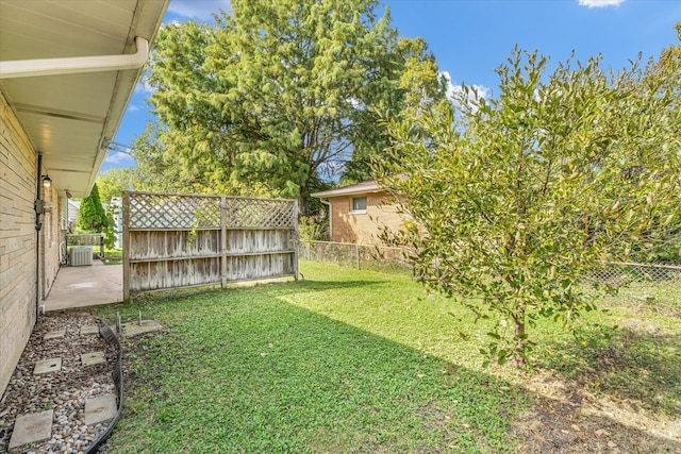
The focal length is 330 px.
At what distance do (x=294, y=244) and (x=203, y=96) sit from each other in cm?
1071

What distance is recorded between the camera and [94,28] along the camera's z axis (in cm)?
199

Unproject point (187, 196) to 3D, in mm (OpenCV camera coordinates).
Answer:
(-3276, -662, 7152)

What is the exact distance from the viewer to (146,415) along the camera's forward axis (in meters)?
2.79

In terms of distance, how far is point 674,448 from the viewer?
2.46 m

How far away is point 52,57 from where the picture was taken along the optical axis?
2.33 meters

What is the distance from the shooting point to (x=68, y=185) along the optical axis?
394 inches

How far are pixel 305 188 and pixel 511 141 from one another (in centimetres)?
1570

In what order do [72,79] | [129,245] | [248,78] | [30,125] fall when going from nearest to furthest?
[72,79] < [30,125] < [129,245] < [248,78]

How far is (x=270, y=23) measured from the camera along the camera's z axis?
16.9 m

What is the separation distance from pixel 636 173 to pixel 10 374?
6.34 metres

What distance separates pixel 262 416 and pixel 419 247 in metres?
2.10

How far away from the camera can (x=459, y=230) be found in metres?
3.03

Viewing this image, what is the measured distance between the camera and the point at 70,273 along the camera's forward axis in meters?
10.4

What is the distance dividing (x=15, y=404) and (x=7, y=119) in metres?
2.82

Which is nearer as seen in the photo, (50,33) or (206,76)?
(50,33)

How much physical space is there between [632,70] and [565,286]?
6.85 ft

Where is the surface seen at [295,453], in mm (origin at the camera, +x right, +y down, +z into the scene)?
(-318, 1596, 2348)

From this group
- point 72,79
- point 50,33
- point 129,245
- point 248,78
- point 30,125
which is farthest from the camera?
point 248,78

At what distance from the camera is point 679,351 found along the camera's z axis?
414 cm

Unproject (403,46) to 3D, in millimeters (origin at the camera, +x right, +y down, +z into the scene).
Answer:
(3573, -10209, 18812)

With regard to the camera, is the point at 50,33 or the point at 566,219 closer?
the point at 50,33

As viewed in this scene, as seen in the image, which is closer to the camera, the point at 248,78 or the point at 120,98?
the point at 120,98
